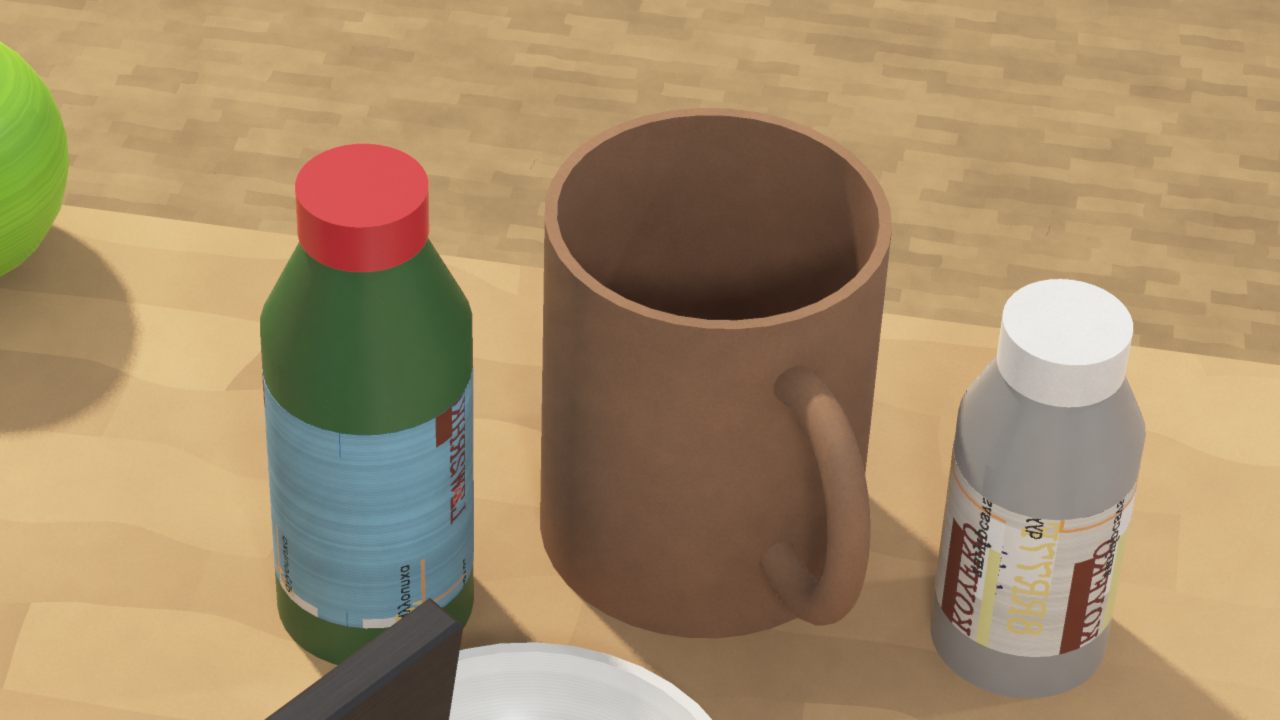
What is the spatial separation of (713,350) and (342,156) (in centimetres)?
9.6

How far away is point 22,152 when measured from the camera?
2.832 ft

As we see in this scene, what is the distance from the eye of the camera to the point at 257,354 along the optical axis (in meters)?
0.88

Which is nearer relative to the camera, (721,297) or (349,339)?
(349,339)

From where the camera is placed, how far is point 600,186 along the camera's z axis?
0.80 m

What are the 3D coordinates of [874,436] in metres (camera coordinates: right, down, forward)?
(0.063, 0.020, 0.867)

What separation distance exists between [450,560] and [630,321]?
8.3 centimetres

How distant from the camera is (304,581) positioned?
0.79 m

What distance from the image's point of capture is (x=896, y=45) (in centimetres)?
238.3

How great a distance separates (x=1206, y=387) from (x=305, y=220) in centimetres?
28.4

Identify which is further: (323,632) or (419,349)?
(323,632)

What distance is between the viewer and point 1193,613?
82.2 centimetres

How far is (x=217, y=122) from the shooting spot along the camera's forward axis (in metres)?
2.29

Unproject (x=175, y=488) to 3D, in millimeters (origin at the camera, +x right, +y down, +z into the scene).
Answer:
(-121, 33, 844)

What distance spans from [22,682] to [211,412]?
10.5 cm

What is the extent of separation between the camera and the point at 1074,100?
234.0 cm
